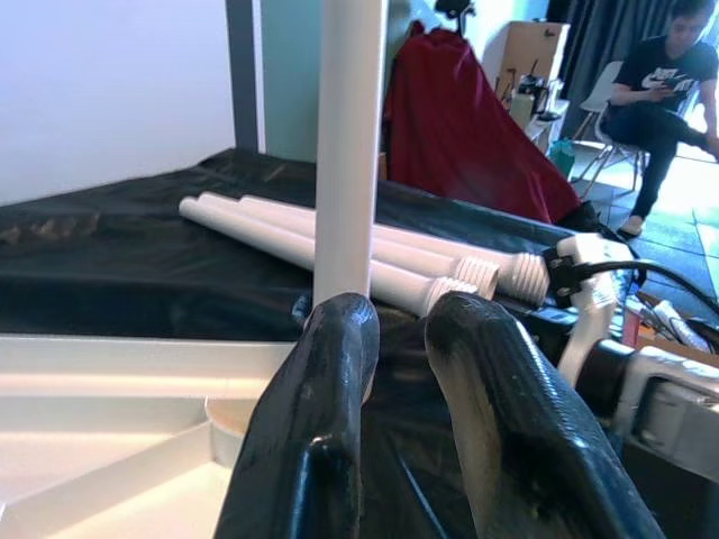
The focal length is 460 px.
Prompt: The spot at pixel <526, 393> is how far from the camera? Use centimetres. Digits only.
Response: 6.3

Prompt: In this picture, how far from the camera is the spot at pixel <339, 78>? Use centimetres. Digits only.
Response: 23.8

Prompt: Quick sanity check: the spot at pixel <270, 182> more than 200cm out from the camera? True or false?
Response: False.

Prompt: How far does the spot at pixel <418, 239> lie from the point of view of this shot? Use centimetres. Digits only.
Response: 45.0

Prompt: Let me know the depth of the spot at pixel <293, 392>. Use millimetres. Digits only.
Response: 65

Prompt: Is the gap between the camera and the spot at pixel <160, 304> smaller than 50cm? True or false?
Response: True.

